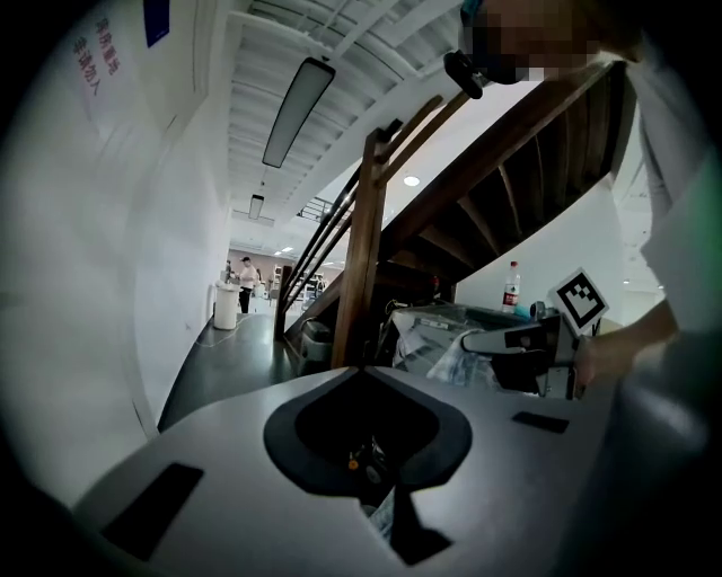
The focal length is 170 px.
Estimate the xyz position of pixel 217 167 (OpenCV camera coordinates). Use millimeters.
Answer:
(-1610, -1359, 1367)

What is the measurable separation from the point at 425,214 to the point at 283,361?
225.7 cm

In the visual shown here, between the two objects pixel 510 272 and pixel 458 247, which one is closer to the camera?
pixel 510 272

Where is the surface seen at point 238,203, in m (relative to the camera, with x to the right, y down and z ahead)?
(-2.633, -1.825, 3.078)

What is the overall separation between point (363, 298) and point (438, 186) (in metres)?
0.772

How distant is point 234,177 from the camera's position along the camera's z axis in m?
2.111

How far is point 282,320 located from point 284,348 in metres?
0.497

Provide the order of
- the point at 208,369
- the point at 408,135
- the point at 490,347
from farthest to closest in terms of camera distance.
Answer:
the point at 208,369
the point at 408,135
the point at 490,347

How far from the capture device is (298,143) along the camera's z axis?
4.961ft

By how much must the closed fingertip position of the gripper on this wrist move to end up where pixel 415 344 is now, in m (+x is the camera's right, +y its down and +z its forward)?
(0.217, 0.177, 0.527)

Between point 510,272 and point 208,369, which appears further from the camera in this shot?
point 208,369

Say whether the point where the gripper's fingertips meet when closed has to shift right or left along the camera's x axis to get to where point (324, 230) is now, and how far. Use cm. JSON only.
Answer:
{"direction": "left", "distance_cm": 37.0}

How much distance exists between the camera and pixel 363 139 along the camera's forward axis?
124.9 cm

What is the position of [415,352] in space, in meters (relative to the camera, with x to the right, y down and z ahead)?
(0.222, 0.258, 0.623)

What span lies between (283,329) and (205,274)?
1545mm

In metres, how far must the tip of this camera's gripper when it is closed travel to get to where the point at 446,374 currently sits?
0.157

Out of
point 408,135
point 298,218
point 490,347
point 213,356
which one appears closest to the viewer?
point 490,347

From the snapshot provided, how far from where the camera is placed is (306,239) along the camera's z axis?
5.297 m

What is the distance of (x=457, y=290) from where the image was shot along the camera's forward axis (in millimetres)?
1844

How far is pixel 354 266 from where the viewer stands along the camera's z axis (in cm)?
103.6

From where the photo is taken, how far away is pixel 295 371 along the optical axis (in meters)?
1.849

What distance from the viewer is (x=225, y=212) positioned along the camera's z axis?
2608 mm

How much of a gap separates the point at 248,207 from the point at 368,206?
3.704 m

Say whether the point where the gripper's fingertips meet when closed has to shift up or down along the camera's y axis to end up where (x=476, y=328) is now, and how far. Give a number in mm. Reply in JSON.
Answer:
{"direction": "down", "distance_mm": 87}

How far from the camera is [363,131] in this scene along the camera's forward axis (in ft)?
3.912

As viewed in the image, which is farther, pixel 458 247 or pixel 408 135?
pixel 458 247

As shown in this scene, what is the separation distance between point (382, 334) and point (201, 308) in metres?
2.727
